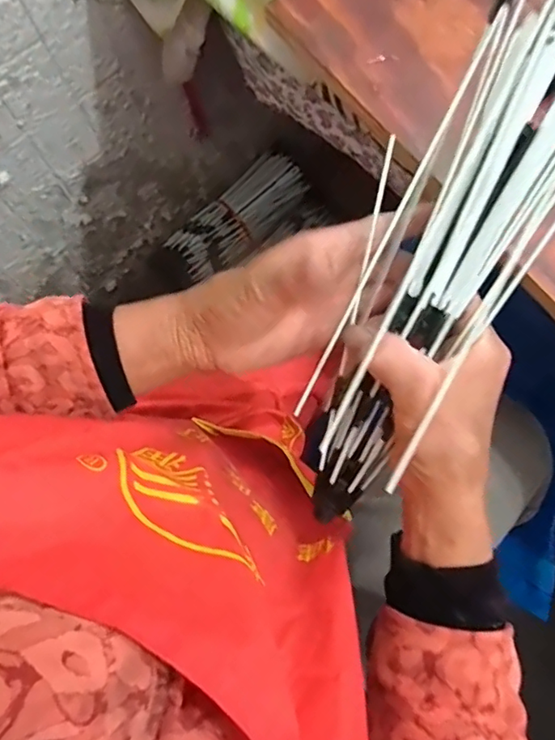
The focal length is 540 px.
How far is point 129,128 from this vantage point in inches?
31.38

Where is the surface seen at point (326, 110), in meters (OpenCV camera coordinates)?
(0.056, -0.292, 0.604)

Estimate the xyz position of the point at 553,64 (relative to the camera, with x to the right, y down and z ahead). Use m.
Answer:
(0.129, -0.142, 0.245)

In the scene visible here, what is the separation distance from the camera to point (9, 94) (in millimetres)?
626

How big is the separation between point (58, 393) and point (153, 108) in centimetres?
62.5

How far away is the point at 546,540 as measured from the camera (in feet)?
3.09

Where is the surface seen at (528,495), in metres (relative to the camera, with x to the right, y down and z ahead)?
(0.236, 0.117, 0.492)

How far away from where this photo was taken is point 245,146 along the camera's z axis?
98.8 cm

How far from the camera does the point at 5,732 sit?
128mm

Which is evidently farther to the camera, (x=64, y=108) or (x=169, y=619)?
(x=64, y=108)

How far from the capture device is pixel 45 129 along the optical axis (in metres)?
0.70

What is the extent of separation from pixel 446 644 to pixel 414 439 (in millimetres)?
111

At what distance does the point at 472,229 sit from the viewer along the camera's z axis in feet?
0.92

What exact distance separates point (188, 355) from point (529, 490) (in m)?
0.35

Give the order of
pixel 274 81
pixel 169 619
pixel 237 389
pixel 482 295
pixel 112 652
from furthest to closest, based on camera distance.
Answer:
pixel 274 81, pixel 237 389, pixel 482 295, pixel 169 619, pixel 112 652

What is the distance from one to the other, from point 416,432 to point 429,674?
0.439 ft

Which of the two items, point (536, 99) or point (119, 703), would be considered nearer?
point (119, 703)

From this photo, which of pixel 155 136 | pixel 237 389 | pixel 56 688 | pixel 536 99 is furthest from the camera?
pixel 155 136

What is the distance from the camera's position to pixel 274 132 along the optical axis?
97.8cm

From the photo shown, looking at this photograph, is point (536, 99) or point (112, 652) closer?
point (112, 652)

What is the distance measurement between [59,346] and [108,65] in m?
0.54

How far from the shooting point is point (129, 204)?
93.7cm

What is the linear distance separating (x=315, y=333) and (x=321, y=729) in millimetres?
202
